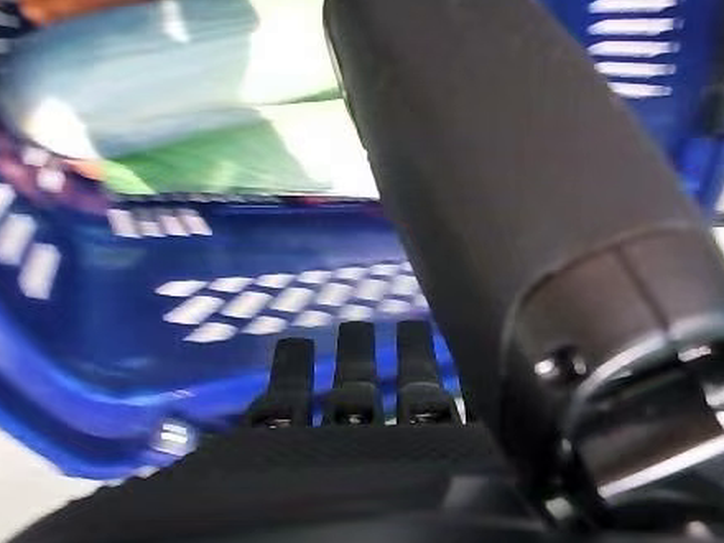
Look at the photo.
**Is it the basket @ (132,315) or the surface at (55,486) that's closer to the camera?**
The basket @ (132,315).

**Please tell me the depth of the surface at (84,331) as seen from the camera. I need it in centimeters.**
It's about 22.5 cm away.

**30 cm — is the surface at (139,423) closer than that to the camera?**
yes

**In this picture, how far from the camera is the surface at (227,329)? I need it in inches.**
Looks like 10.0 in.

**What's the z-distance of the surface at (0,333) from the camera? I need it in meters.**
0.177 m, roughly.

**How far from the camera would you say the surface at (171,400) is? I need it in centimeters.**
It's about 20.3 cm away.

